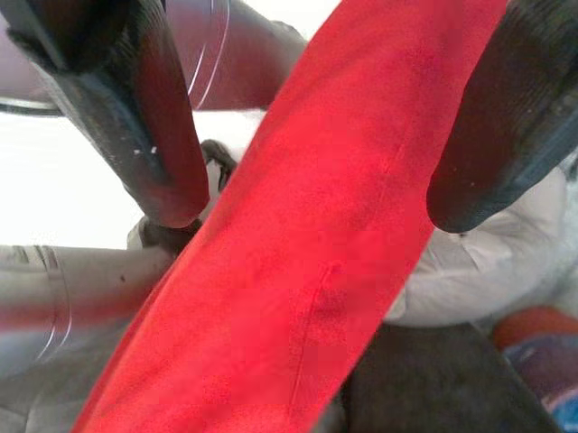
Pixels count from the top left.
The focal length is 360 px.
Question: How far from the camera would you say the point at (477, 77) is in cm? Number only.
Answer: 6.9

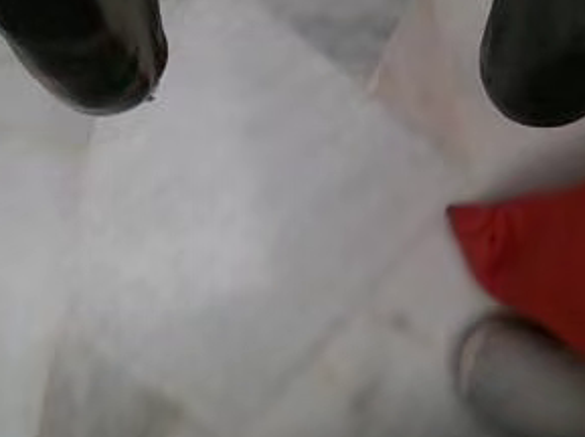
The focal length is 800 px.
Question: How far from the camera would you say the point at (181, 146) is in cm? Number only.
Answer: 62.4

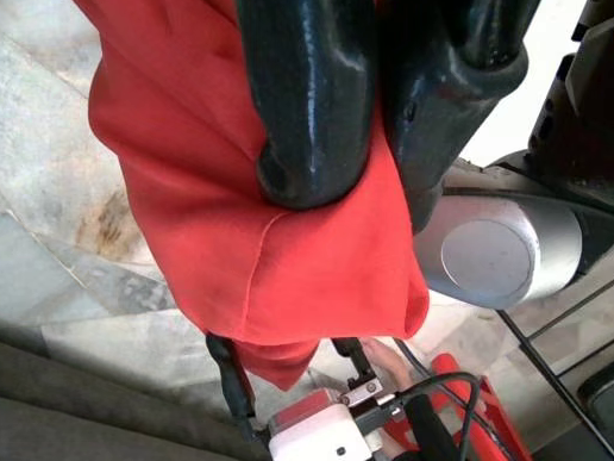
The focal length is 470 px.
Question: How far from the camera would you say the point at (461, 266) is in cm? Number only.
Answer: 28.9

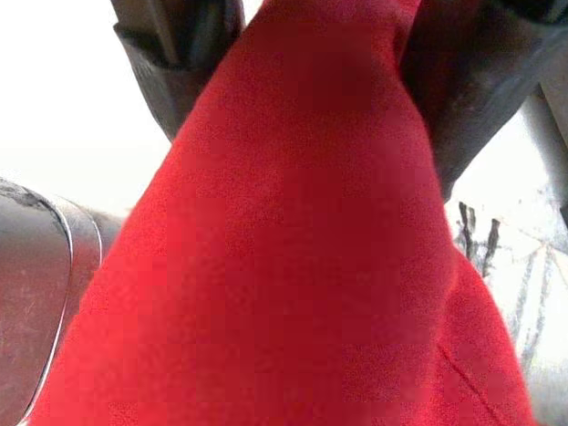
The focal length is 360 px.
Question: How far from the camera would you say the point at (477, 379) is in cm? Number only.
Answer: 6.7

